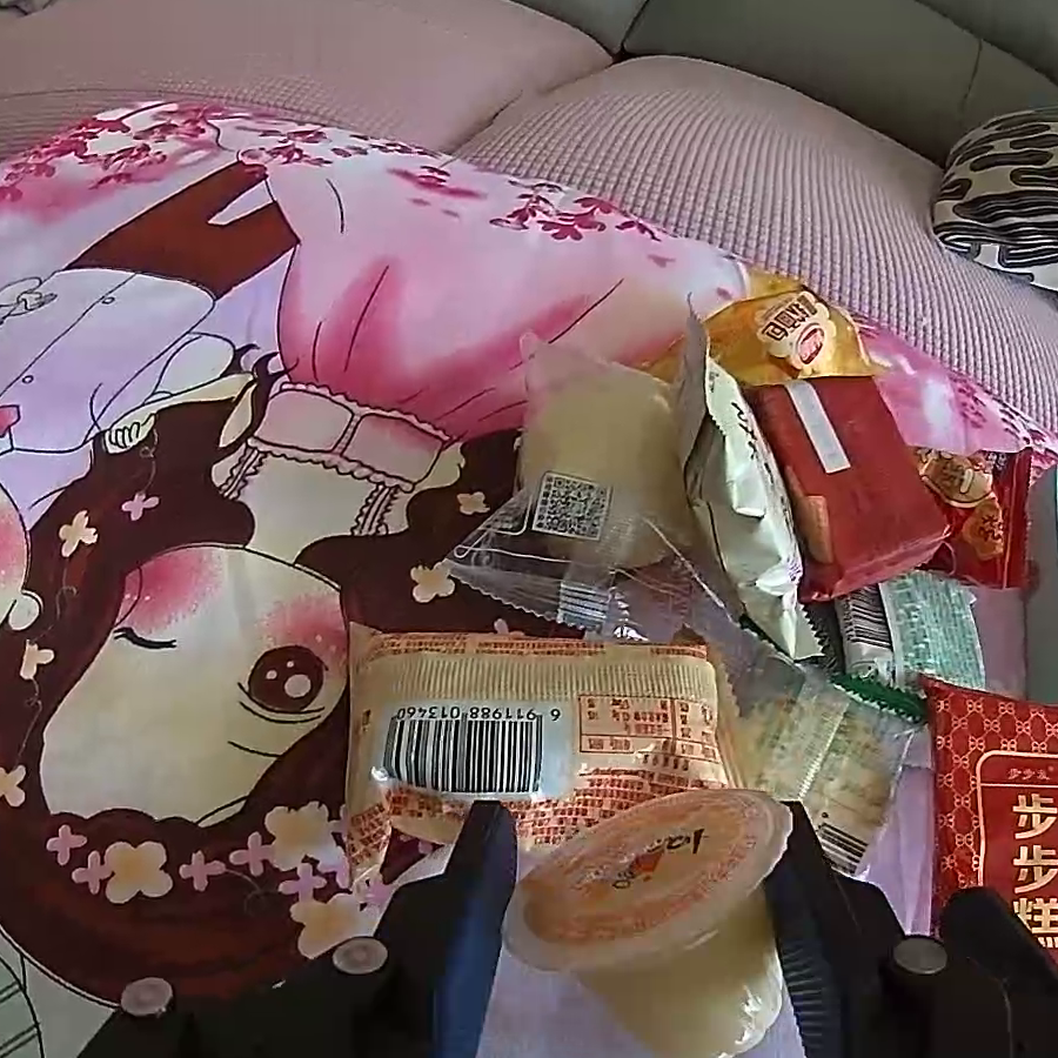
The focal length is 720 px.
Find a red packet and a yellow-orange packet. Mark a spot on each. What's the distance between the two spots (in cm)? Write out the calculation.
Red packet: pixel (1022, 796), depth ≈ 16.2 cm
Yellow-orange packet: pixel (571, 732), depth ≈ 14.3 cm
Gap across the image ≈ 11.4 cm
Depth gap = 16.2 − 14.3 = 1.9 cm
Straight-line distance = √(gap across the image² + depth gap²) = √(11.4² + 1.9²) = 11.6 cm
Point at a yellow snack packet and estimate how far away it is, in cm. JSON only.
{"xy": [781, 335], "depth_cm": 24.4}
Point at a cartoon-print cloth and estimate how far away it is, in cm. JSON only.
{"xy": [55, 510], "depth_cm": 16.1}
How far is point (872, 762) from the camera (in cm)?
17.9
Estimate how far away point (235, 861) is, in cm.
14.3
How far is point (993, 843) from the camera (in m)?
0.157
